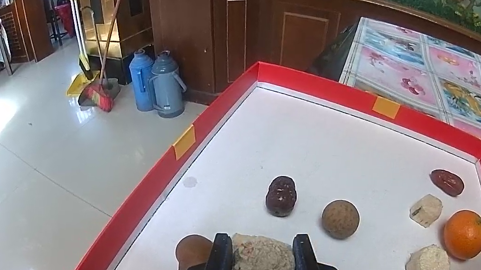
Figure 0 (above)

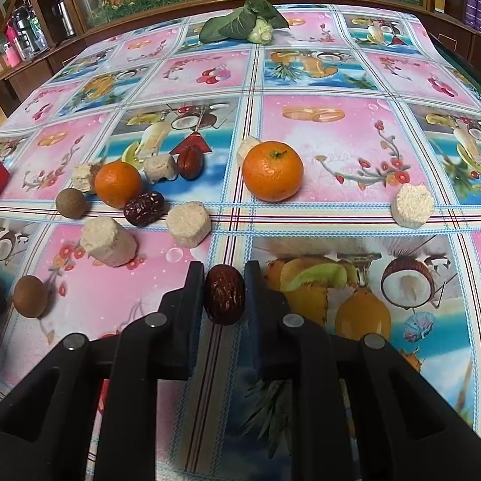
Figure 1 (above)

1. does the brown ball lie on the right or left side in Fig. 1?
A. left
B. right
A
